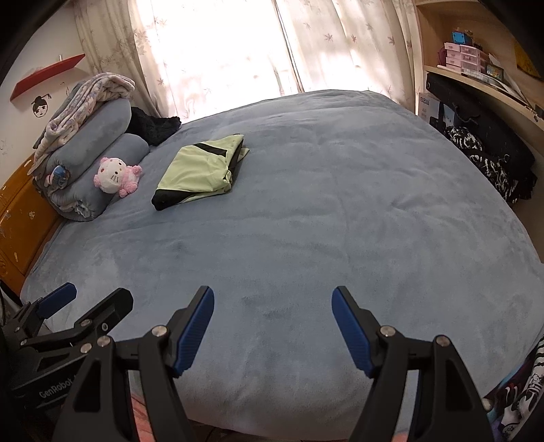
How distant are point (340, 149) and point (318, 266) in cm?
40.9

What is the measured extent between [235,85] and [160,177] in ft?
2.967

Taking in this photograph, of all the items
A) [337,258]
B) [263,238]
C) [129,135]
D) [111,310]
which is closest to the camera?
[111,310]

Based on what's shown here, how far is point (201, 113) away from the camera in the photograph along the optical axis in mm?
1250

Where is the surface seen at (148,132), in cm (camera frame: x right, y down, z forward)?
(-80.1, -64.8, 104.3)

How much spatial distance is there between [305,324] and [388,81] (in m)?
1.428

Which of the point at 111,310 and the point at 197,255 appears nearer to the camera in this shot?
the point at 111,310

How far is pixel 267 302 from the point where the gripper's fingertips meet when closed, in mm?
184

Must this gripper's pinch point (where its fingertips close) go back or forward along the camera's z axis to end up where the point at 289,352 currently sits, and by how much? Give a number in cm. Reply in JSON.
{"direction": "forward", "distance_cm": 11.0}

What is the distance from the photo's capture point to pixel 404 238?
321 millimetres

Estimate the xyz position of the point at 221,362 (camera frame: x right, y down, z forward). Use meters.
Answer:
(-0.072, 0.182, 0.243)

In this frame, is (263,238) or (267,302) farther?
(263,238)

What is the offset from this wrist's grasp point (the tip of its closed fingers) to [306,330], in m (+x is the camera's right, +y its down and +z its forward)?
(0.044, 0.096, 0.128)

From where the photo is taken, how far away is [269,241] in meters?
0.385

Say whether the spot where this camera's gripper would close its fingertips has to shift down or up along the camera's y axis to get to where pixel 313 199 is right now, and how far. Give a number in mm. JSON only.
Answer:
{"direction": "up", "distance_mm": 110}

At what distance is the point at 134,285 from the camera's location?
37.4 centimetres

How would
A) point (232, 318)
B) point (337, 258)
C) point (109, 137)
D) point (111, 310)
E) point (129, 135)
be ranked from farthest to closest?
point (129, 135)
point (109, 137)
point (337, 258)
point (232, 318)
point (111, 310)

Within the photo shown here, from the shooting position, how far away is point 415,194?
0.382 metres

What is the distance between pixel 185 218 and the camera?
0.498 meters

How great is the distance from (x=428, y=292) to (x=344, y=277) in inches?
5.63

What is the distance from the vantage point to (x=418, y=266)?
27.6 cm

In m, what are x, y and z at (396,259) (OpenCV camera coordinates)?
(0.205, 0.043, 0.298)

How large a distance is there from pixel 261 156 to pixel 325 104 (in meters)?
0.573

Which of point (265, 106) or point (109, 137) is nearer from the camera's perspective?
point (109, 137)

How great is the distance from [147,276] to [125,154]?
0.842 meters

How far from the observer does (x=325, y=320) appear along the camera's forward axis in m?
0.262

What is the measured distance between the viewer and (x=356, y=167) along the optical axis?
492 mm
